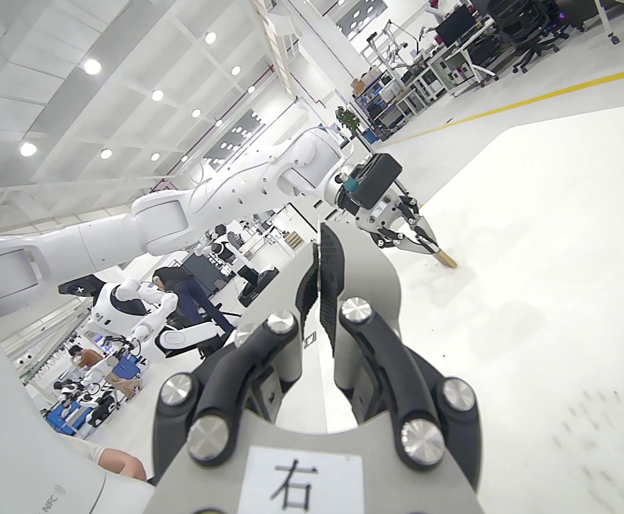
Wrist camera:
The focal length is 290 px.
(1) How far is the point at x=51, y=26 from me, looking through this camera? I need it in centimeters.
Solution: It's 226.6 cm away.
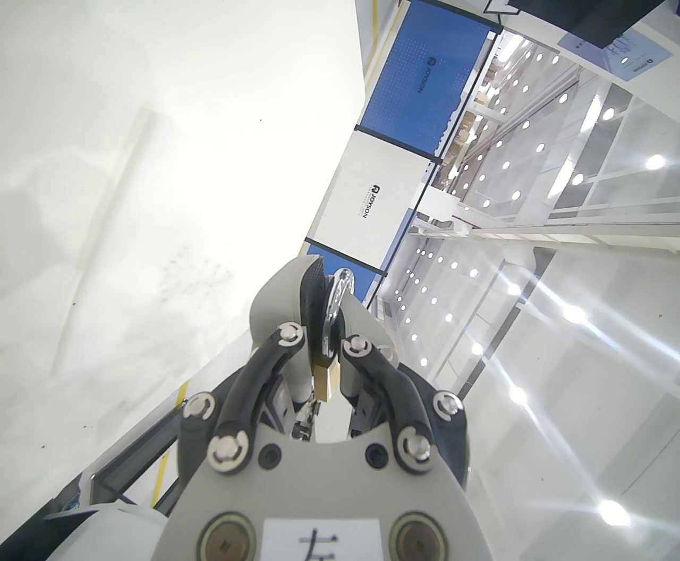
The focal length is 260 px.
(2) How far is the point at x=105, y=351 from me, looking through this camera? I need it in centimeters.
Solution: It's 20.4 cm away.
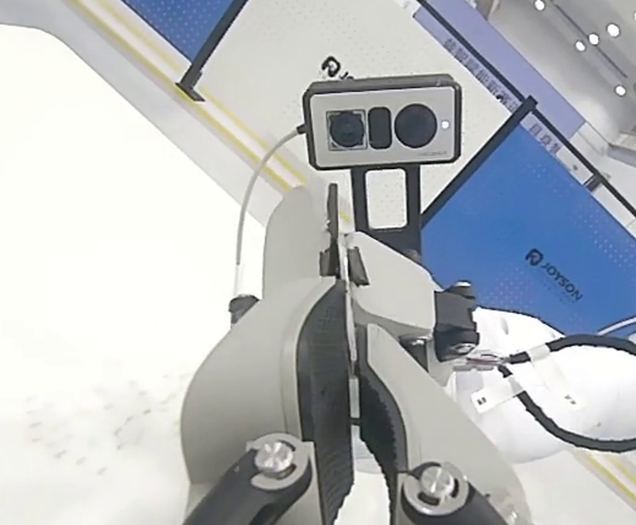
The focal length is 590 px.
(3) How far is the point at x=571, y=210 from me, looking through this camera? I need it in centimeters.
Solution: It's 309.9 cm away.
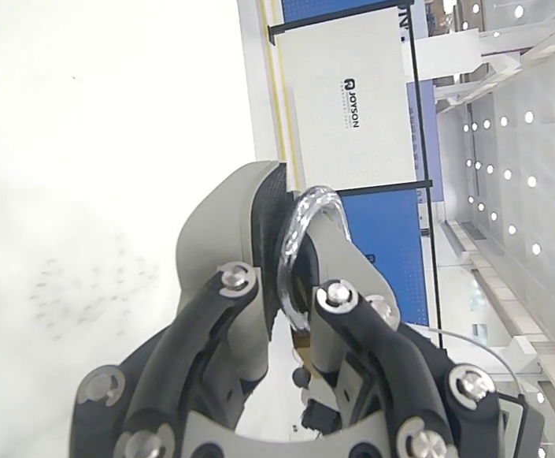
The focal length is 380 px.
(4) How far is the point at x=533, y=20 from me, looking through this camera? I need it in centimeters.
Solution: It's 637.8 cm away.
